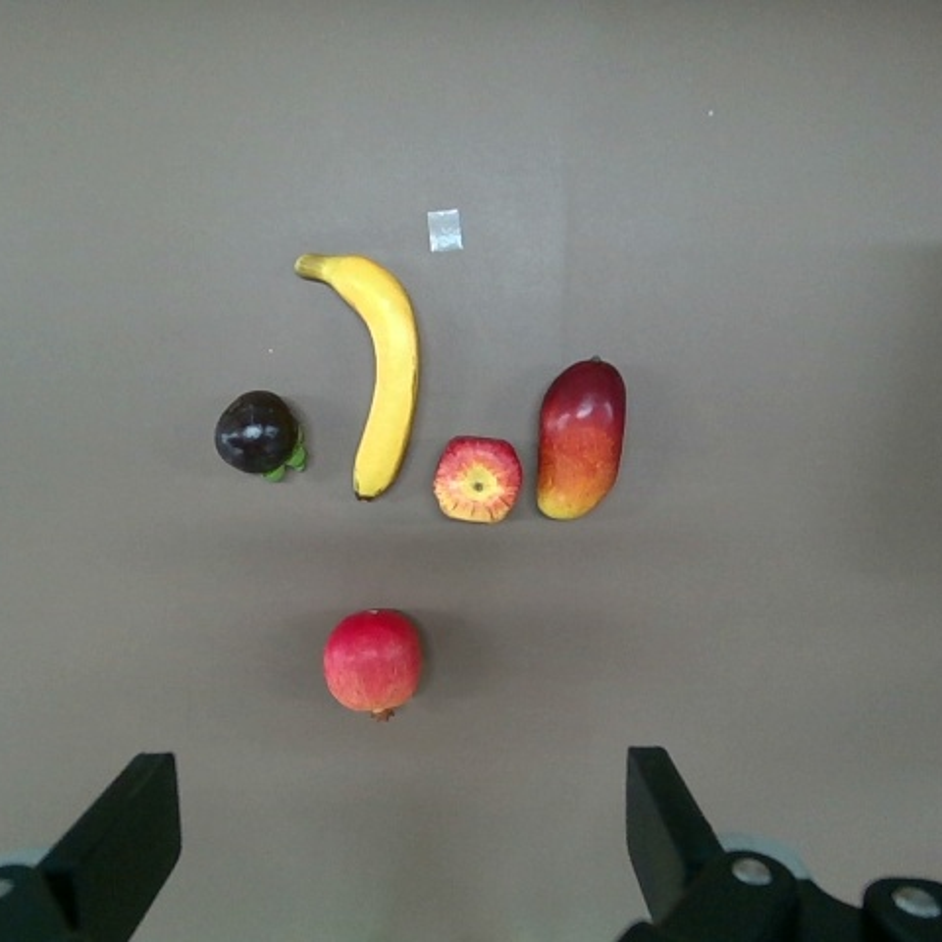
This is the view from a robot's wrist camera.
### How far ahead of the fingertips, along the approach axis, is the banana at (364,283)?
41.2 centimeters.

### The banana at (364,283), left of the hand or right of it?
Left.

